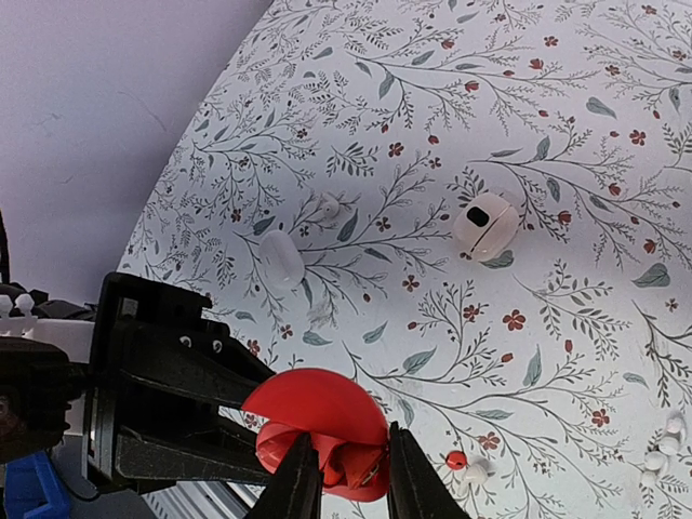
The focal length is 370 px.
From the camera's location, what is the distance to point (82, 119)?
0.466m

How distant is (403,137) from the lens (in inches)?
13.94

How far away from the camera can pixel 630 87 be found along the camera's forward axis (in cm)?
25.3

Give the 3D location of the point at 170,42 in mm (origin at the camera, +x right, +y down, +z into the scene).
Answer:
(-313, -379, 525)

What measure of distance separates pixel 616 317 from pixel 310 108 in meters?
0.393

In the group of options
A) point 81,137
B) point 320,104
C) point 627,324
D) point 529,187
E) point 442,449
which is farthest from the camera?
point 81,137

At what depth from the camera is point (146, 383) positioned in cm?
11.9

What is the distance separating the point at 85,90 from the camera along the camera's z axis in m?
0.449

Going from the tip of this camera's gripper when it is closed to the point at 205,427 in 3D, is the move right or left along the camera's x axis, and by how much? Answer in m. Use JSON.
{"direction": "left", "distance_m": 0.065}

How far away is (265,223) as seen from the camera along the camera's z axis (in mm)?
409

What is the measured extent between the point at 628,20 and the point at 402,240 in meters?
0.363

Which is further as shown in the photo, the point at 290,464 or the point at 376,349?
the point at 376,349

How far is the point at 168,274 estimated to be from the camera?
473 millimetres

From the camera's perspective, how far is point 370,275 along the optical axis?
33.1cm

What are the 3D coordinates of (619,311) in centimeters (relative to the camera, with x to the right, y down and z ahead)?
(20.6, 4.1, 22.5)

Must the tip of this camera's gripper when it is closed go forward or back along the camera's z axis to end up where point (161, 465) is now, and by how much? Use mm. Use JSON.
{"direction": "forward", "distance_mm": 18}

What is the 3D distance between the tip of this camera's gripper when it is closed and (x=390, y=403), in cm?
21.1

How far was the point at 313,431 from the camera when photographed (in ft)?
0.314

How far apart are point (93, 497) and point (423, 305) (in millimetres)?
654

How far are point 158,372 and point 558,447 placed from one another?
26.7cm

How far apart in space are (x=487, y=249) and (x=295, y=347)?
0.649ft

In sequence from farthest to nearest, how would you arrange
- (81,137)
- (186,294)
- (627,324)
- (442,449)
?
1. (81,137)
2. (442,449)
3. (627,324)
4. (186,294)

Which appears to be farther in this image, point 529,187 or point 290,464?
point 529,187

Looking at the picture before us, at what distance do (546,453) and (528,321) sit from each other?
105mm

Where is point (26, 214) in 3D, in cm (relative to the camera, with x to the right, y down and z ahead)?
(-52.6, -7.0, 44.3)

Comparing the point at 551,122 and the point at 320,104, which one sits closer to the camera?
the point at 551,122

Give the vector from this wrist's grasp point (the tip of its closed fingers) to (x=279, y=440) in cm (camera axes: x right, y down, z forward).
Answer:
(-2.2, 0.4, 0.9)
